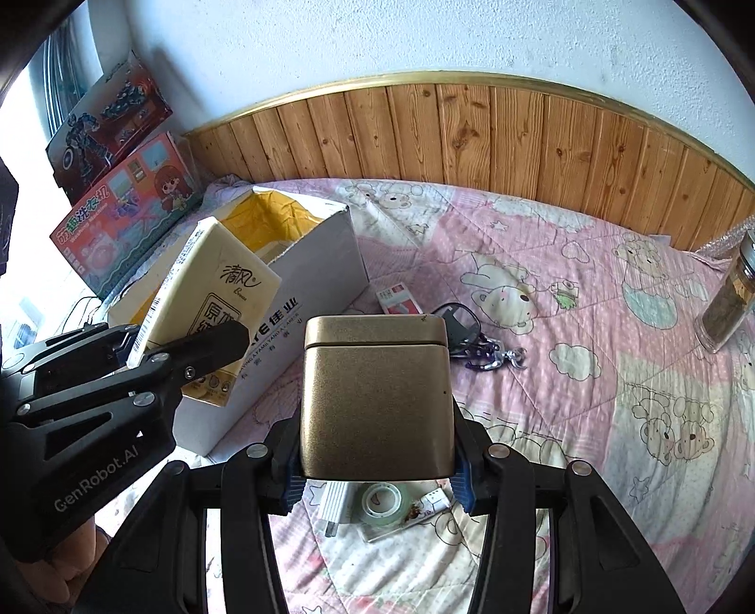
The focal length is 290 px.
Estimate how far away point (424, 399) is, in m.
0.080
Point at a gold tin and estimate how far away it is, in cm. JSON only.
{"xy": [375, 397], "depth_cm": 8.1}
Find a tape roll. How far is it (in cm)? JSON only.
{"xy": [380, 501], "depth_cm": 21.8}
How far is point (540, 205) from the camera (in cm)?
42.8
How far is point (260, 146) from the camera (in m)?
0.606
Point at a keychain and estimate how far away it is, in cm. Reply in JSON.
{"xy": [491, 357], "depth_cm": 27.6}
